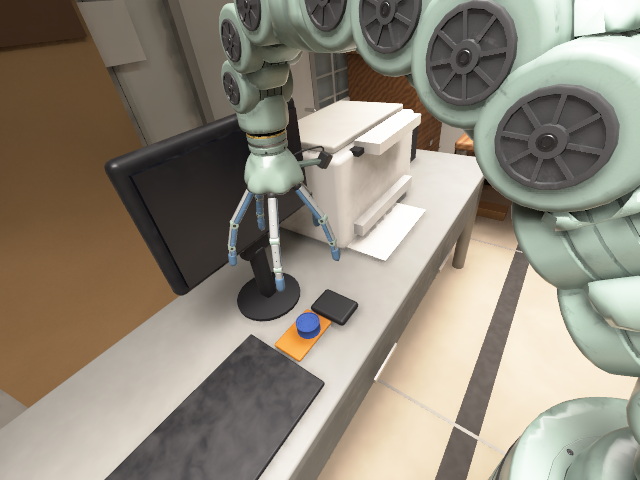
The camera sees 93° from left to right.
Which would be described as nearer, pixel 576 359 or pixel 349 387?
pixel 349 387

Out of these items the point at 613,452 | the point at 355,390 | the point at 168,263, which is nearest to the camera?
the point at 613,452

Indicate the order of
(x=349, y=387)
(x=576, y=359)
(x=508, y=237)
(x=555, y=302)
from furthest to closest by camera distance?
(x=508, y=237), (x=555, y=302), (x=576, y=359), (x=349, y=387)

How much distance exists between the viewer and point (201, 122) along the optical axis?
160.8 cm

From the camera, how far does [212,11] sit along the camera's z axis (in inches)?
55.55

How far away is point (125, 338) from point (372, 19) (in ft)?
3.698

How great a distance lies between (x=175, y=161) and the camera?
620 millimetres

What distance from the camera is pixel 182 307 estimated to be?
1064 mm

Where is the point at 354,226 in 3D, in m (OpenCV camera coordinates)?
(0.138, -0.054, 1.214)

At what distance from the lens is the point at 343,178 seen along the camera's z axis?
3.433ft

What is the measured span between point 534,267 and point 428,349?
164.9 centimetres

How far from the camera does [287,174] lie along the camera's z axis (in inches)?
18.29

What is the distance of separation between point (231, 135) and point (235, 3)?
419 millimetres

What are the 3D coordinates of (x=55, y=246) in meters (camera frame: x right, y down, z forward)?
(-1.005, 0.025, 1.154)

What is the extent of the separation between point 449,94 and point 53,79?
1361mm

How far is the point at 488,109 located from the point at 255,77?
293 millimetres

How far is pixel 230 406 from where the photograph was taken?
756 mm

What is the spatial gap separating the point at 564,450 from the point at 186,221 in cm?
71.1

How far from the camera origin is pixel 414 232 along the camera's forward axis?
1266mm

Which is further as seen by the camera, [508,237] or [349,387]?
[508,237]

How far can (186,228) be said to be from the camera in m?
0.685

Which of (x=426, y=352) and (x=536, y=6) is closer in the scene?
(x=536, y=6)

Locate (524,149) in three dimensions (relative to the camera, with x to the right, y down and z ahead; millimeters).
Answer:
(106, -47, 157)
